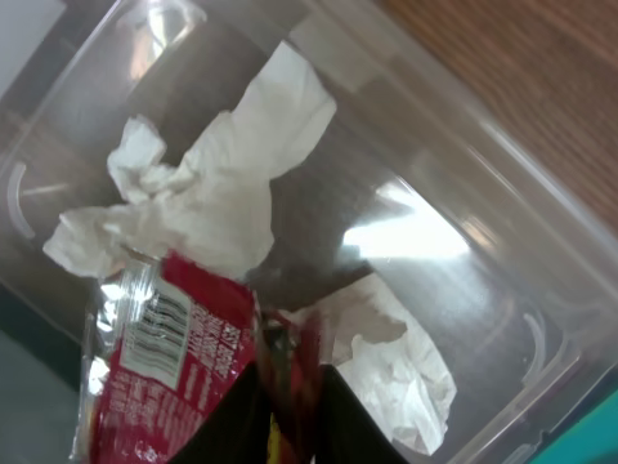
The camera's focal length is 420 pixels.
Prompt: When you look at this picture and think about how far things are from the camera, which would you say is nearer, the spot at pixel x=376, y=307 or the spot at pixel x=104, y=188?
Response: The spot at pixel x=376, y=307.

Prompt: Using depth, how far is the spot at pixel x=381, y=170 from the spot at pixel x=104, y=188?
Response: About 14.3 centimetres.

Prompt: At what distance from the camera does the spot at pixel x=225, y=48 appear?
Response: About 20.1 centimetres.

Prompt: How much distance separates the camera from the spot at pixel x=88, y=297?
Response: About 22.2 centimetres.

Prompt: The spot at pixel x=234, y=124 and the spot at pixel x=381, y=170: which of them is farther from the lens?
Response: The spot at pixel x=381, y=170.

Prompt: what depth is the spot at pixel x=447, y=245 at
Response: About 21.4 centimetres.

